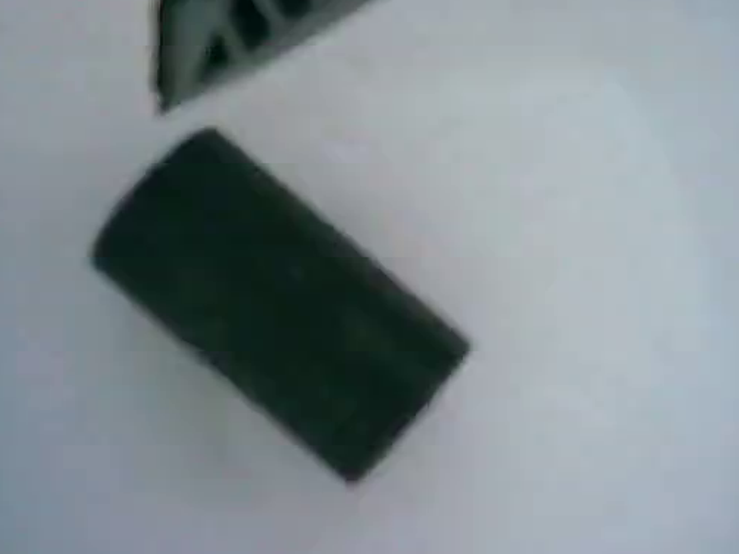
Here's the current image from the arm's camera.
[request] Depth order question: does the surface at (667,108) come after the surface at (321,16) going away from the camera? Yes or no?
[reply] yes
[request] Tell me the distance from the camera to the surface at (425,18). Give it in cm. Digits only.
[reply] 16.4
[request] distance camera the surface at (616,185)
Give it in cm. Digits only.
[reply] 17.1
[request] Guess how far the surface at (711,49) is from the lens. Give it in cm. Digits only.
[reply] 17.2
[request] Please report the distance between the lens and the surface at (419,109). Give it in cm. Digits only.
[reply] 16.5
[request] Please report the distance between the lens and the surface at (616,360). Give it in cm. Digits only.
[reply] 17.3
